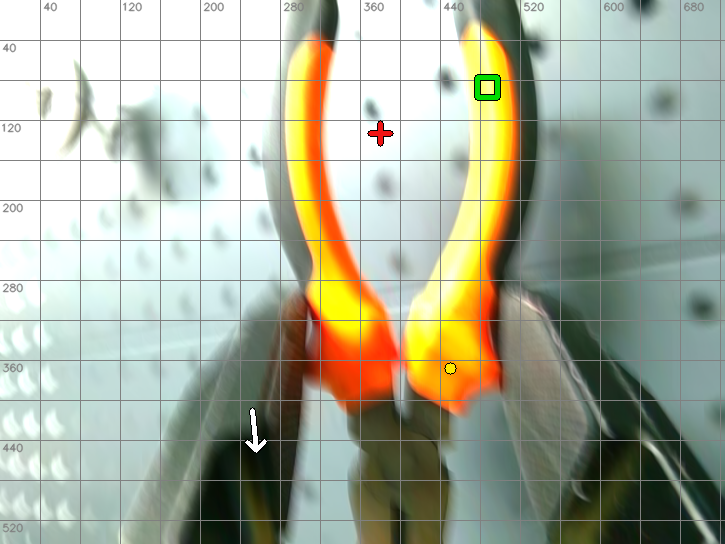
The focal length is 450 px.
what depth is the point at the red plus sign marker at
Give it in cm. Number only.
15.6
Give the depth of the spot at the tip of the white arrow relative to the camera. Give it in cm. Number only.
6.0
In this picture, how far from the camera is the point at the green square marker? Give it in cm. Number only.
7.9
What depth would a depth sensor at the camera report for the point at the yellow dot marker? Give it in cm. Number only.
8.5
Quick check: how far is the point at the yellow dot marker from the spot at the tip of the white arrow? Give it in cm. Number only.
4.0
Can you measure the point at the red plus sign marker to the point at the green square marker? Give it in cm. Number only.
8.0
